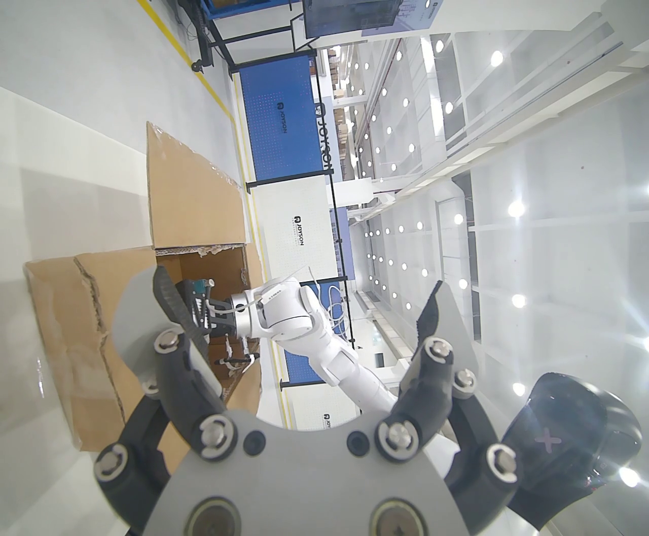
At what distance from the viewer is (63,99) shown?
34.45 inches

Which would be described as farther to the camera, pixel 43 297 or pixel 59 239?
pixel 59 239

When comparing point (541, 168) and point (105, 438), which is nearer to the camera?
point (105, 438)

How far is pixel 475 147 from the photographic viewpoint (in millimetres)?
3924

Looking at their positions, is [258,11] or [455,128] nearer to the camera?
[258,11]

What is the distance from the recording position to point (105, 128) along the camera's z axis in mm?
1090

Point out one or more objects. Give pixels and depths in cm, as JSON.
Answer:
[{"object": "box", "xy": [193, 203], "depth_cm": 29.5}]

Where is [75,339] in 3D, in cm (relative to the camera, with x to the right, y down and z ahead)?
(-25.2, 7.2, 24.5)

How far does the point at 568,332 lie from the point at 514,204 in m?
2.171

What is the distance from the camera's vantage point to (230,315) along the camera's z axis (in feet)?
1.165

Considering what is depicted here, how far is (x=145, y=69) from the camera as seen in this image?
1409 mm

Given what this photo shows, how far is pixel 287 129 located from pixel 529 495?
11.331 ft

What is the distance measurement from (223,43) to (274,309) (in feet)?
10.564

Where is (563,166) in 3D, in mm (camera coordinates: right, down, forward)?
(3630, -1513, 3193)

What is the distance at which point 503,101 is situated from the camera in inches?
140.15

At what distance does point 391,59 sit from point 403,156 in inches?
83.93

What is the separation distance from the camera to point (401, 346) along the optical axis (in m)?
6.545

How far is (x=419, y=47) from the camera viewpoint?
4.682m
